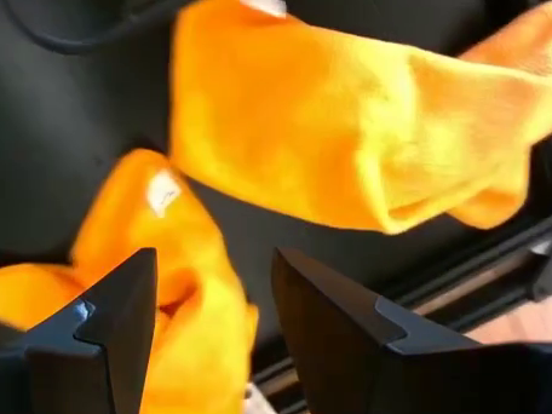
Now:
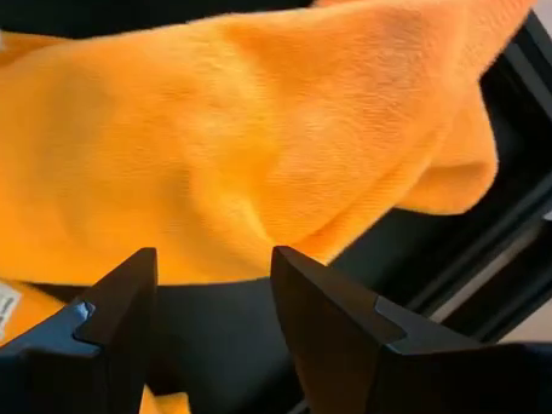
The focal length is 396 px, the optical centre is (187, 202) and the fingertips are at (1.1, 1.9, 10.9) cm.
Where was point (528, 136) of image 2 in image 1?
[539, 193]
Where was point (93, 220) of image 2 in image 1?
[268, 151]
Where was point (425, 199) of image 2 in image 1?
[469, 211]
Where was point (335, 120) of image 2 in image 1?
[451, 135]
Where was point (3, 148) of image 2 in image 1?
[235, 79]
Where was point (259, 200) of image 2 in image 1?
[383, 171]
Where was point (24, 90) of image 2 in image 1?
[277, 46]
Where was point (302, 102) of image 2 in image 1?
[435, 117]
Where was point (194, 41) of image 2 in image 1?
[387, 55]
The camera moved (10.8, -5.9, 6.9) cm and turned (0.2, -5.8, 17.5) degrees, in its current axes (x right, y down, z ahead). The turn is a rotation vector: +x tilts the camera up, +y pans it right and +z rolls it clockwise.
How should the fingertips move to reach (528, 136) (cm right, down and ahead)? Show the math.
In image 1: (539, 193)
Lens distortion: small
With the camera's turn undone = (539, 193) rotated by (-0.2, 5.8, -17.5) degrees = (596, 71)
Shift in x = 596 - 528 = 68 px
Pixels from centre = 596 - 187 = 409 px
Depth = (focal length · move right - pixels from centre · move ahead) / shift = (396 · 10.8 - 409 · 6.9) / 68 = (4276.8 - 2822.1) / 68 = 1454.7 / 68 = 21.4 cm
Right of the camera ≈ 18.7 cm
Down from the camera ≈ -3.7 cm
From the fingertips = (right, down, depth) - fingertips = (18.7, -3.7, 21.4) - (1.1, 1.9, 10.9) = (17.6, -5.6, 10.5) cm
If I closed now, would that point be between the fingertips? no
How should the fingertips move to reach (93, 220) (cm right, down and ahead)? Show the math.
In image 1: (268, 151)
Lens distortion: small
With the camera's turn undone = (268, 151) rotated by (-0.2, 5.8, -17.5) degrees = (291, 122)
Shift in x = 291 - 93 = 198 px
Pixels from centre = 291 - 187 = 104 px
Depth = (focal length · move right - pixels from centre · move ahead) / shift = (396 · 10.8 - 104 · 6.9) / 198 = (4276.8 - 717.6) / 198 = 3559.2 / 198 = 18.0 cm
Right of the camera = (x - centre x) · depth / focal length = (93 - 187) · 18.0 / 396 = -4.3 cm
Down from the camera = (y - centre y) · depth / focal length = (220 - 202) · 18.0 / 396 = 0.8 cm
From the fingertips = (right, down, depth) - fingertips = (-4.3, 0.8, 18.0) - (1.1, 1.9, 10.9) = (-5.4, -1.1, 7.1) cm
If I closed now, would that point be between the fingertips? no
